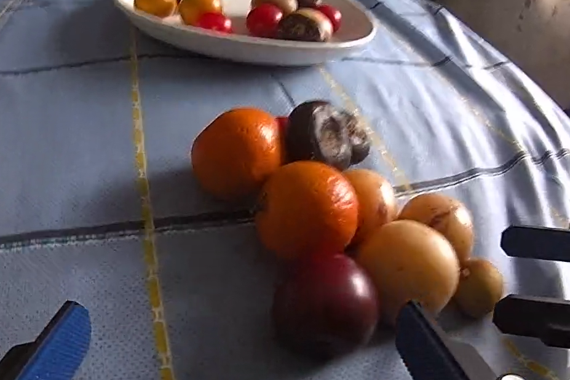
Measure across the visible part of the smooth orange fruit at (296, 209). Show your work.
Real size ≈ 4.3 cm
Edge pixels: (255, 216), (357, 200)
Apparent size = √((357 - 255)² + (216 - 200)²) = 103 px
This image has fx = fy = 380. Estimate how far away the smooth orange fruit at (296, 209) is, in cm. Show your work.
Depth = focal length · real size / apparent size = 380 · 4.3 / 103 = 15.9 cm
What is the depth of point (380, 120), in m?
0.273
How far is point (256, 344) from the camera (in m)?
0.142
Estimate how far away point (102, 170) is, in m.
0.196
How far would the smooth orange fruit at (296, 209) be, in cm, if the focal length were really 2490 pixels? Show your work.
Depth = focal length · real size / apparent size = 2490 · 4.3 / 103 = 104.0 cm
